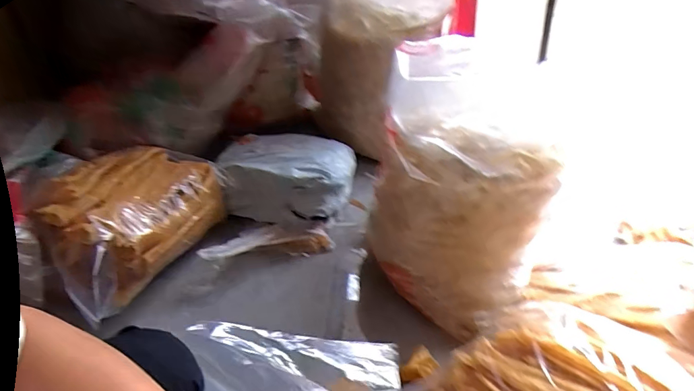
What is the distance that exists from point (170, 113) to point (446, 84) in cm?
71.6

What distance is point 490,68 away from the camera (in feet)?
3.313

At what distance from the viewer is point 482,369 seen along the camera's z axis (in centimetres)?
73.7

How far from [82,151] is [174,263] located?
40.4 cm

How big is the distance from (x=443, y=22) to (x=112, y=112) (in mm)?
907

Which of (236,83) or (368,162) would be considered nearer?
(236,83)

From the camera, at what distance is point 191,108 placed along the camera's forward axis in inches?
43.28

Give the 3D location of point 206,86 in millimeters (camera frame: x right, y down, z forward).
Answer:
(-366, -284, 1094)

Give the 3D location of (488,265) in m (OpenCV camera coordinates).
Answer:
(0.298, 0.147, 0.883)

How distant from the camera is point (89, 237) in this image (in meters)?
0.790

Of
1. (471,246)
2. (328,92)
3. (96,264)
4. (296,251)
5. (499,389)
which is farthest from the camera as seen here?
(328,92)

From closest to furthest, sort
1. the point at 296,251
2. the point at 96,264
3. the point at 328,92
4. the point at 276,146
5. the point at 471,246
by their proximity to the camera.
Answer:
1. the point at 96,264
2. the point at 471,246
3. the point at 296,251
4. the point at 276,146
5. the point at 328,92

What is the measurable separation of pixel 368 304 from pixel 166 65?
0.900 metres

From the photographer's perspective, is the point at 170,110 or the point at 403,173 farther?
the point at 170,110

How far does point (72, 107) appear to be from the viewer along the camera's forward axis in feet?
3.812

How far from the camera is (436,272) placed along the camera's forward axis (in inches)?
34.49

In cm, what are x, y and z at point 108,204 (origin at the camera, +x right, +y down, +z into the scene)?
(-48.4, 1.8, 85.2)

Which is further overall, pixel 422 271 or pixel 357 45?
pixel 357 45

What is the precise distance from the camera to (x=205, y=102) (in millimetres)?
1102

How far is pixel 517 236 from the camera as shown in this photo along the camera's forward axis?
858mm

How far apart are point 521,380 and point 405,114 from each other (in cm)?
53.0

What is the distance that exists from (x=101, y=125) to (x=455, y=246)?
952mm

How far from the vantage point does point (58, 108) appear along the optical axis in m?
1.158
